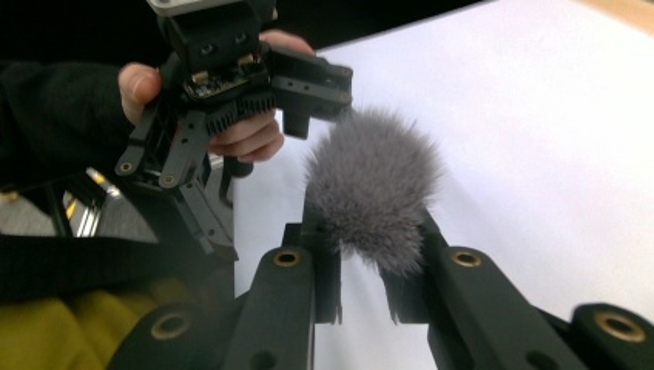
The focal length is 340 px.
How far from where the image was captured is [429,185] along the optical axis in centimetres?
7.7

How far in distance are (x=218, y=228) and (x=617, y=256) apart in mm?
268

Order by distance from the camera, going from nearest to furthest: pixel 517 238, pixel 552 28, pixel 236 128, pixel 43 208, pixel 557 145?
pixel 236 128, pixel 517 238, pixel 557 145, pixel 552 28, pixel 43 208

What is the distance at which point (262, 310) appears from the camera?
0.056 m

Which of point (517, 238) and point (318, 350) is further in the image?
point (517, 238)

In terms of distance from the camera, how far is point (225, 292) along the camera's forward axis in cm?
39.9

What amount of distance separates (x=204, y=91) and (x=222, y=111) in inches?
0.59

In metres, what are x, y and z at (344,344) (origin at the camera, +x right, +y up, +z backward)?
(0.013, -0.113, -0.233)

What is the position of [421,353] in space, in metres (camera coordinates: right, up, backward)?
(0.063, -0.112, -0.220)

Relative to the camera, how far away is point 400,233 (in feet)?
0.246

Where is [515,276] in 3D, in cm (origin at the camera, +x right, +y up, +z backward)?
(13.6, -6.7, -23.9)

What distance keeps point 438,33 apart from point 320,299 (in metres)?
0.500

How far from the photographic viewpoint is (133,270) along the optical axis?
1.140 feet

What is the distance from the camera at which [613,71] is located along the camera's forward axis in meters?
0.356

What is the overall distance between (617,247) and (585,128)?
129mm

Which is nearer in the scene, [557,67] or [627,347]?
[627,347]

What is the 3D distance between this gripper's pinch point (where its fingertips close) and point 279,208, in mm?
222

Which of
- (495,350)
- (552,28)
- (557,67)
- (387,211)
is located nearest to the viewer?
(495,350)

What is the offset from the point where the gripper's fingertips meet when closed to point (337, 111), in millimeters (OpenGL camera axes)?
(-2, 51, -94)

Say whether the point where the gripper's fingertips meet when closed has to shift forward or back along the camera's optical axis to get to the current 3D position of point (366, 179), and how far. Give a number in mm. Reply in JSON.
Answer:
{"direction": "back", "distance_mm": 34}

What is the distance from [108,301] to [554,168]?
0.436 m

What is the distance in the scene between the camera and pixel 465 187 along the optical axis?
298mm

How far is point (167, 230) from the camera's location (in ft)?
1.779

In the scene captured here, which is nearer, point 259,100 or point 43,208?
point 259,100

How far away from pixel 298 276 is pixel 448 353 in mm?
33

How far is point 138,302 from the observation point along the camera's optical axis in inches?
14.07

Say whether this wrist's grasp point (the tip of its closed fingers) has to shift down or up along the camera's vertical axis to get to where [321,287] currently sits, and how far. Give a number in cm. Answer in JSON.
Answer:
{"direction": "down", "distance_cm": 1.8}
